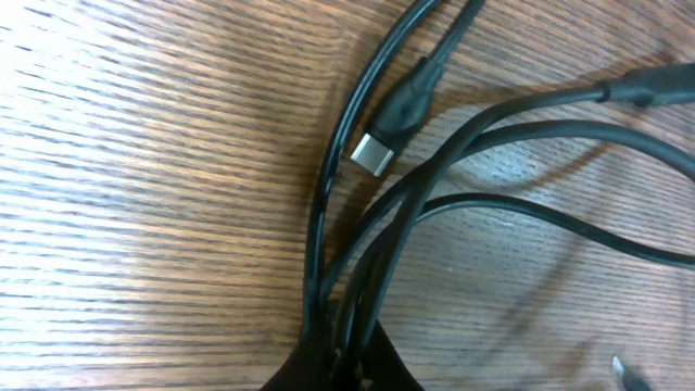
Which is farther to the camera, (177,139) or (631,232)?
(631,232)

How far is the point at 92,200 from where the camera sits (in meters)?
0.070

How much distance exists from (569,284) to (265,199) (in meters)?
0.113

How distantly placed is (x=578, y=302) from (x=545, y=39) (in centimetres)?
9.6

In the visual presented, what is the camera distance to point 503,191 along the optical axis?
0.338 feet

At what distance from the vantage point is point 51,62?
0.204 feet

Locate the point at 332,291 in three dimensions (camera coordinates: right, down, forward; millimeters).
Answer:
(-4, 25, 94)

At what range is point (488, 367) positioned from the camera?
0.411ft

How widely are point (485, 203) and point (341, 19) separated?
62 mm

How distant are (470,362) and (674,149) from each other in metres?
0.101

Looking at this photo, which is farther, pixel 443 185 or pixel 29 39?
pixel 443 185

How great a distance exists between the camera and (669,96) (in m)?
0.107

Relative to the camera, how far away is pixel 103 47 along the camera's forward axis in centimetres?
6.4

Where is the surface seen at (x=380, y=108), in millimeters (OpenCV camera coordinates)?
(8, -21, 83)

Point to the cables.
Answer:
(404, 106)

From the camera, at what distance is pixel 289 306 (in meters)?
0.092

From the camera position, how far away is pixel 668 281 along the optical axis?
14.6 cm

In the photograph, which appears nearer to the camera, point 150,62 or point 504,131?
point 150,62
